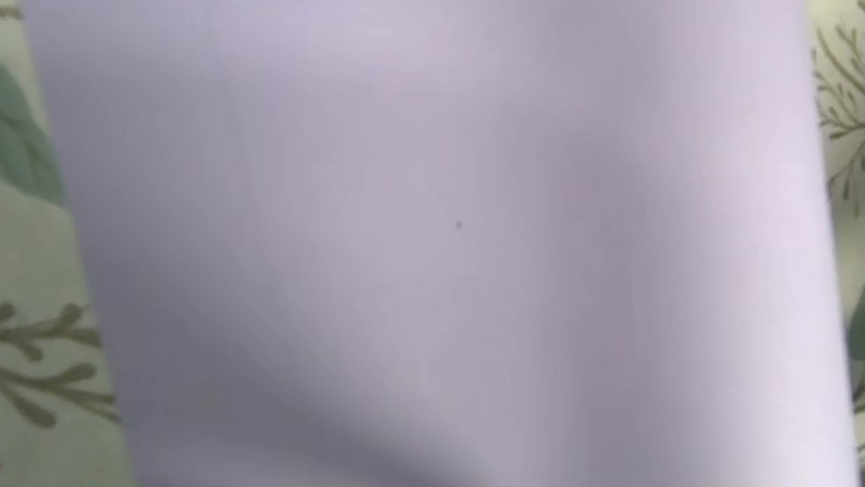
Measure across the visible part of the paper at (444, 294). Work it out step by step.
Real span ≈ 12.4 cm
Edge pixels: (100, 334), (831, 251)
Span in the image = sqrt((831 - 100)^2 + (334 - 251)^2) = 736 px
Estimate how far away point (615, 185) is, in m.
0.096
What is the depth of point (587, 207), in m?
0.095
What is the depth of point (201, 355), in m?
0.080
